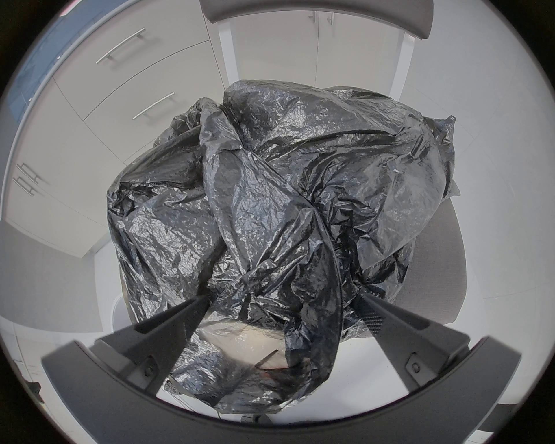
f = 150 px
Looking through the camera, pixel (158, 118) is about 33.8 centimetres away.
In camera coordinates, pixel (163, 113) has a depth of 33.6 centimetres.
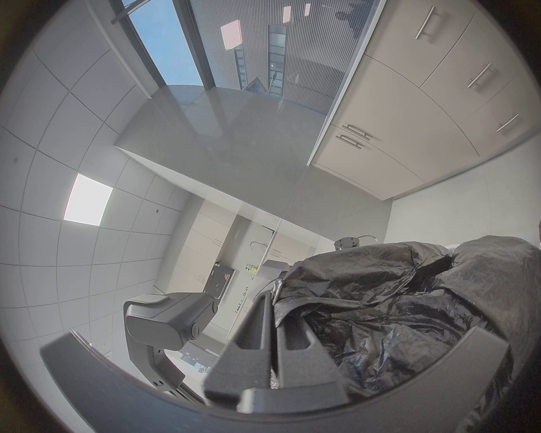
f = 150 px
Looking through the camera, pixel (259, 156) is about 102.0 centimetres away.
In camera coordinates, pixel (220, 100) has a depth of 111.5 centimetres.
